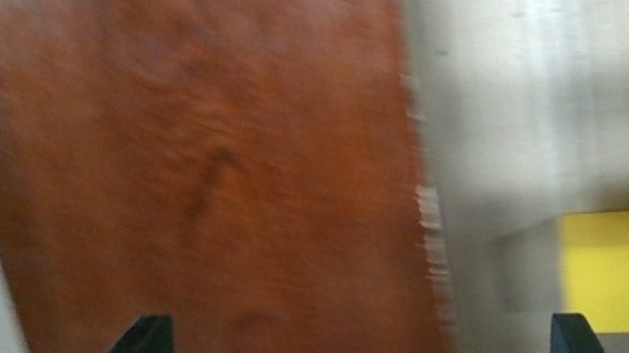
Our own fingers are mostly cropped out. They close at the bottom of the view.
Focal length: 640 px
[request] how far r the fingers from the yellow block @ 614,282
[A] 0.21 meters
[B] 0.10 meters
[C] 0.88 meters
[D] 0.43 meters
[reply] [A] 0.21 meters
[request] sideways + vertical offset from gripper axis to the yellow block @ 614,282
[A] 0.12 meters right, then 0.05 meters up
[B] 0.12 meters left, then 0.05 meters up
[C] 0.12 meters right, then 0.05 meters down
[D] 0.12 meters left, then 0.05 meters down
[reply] [C] 0.12 meters right, then 0.05 meters down
